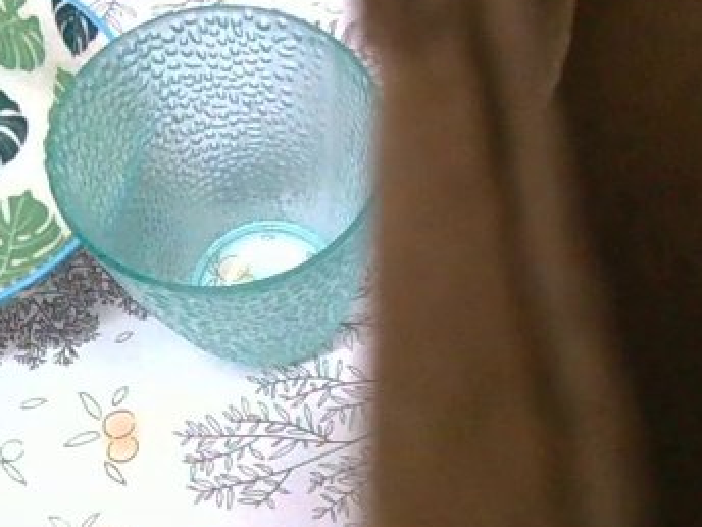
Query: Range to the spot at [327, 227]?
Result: 268 mm.
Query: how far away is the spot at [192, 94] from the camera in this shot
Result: 225 mm.
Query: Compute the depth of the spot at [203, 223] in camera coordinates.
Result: 269 mm.
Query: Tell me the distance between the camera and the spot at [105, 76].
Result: 200 mm.
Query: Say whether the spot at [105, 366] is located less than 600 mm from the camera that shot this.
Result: Yep.
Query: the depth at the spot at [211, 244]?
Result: 277 mm.
